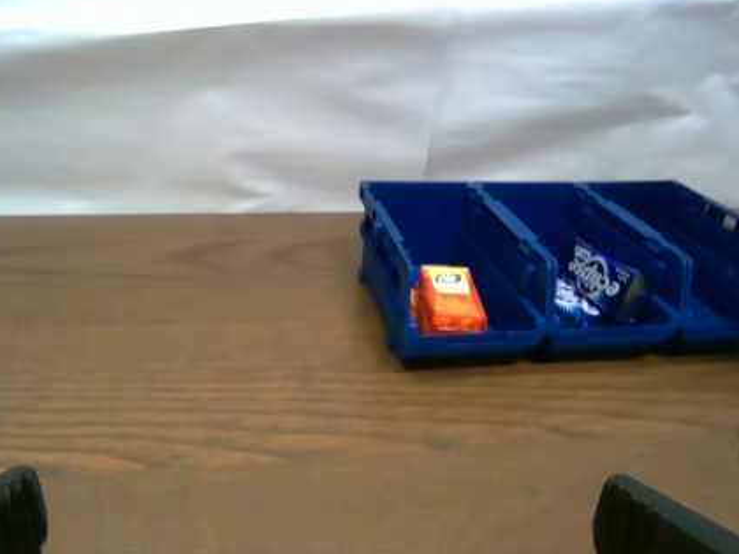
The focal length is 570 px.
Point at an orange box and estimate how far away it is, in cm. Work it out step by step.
Pixel: (447, 306)
Endpoints: (412, 299), (479, 299)
Span in the image = 479 - 412 = 67 px
True span ~ 4.5 cm
Depth = focal length * true span / span in the image = 570 * 4.5 / 67 = 38.3 cm
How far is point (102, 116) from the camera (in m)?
0.541
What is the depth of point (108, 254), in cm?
53.1
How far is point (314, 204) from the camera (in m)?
0.609
